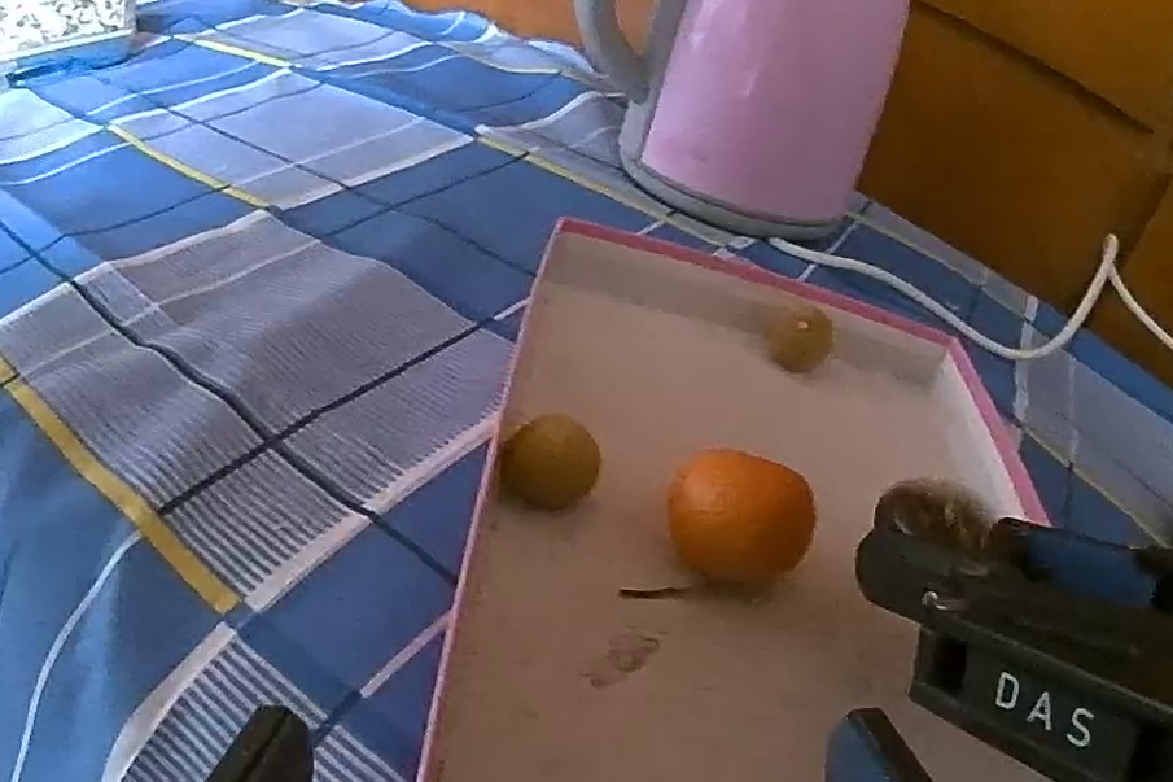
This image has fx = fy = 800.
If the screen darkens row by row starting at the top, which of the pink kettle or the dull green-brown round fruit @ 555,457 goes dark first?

the pink kettle

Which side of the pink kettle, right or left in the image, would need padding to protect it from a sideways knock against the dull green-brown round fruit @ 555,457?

left

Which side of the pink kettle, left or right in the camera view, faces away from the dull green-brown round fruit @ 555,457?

right

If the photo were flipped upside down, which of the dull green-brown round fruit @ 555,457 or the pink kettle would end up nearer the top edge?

the dull green-brown round fruit

